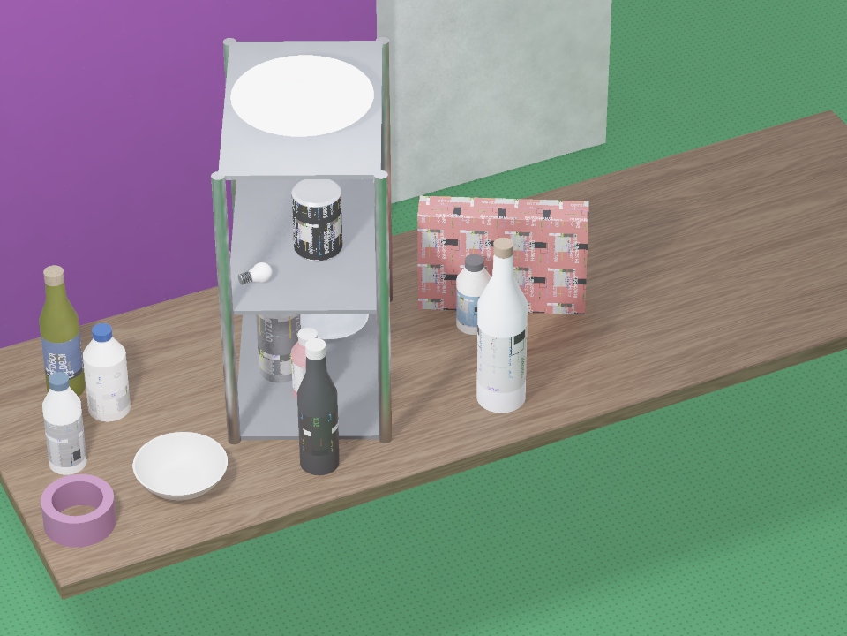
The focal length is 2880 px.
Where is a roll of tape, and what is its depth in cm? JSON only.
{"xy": [82, 525], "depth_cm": 420.2}
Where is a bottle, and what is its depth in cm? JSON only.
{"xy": [61, 332], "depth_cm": 440.4}
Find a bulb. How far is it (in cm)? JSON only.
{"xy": [256, 274], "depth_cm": 428.4}
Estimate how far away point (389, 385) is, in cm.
433.6
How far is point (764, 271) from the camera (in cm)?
473.3
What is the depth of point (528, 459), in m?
5.355
